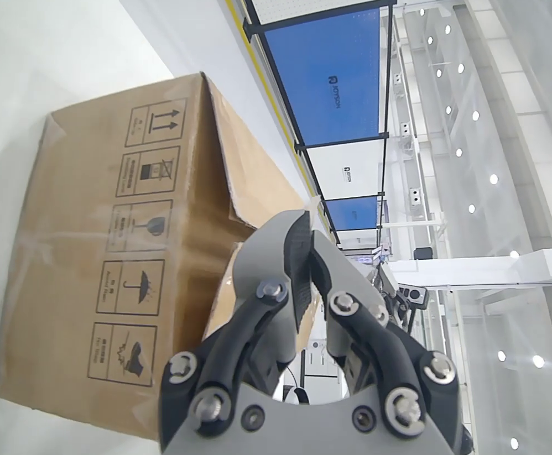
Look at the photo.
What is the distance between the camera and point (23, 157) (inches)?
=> 9.2 inches
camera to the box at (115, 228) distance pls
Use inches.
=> 7.4 inches
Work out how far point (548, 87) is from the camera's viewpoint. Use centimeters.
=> 368.4 centimeters
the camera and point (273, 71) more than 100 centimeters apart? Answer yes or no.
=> yes
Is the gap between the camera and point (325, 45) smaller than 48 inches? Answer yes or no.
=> no
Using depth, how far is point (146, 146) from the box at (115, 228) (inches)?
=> 2.4 inches
